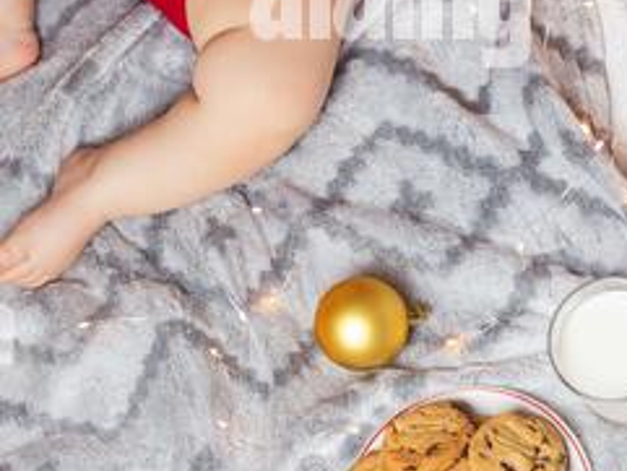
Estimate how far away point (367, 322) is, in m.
1.43
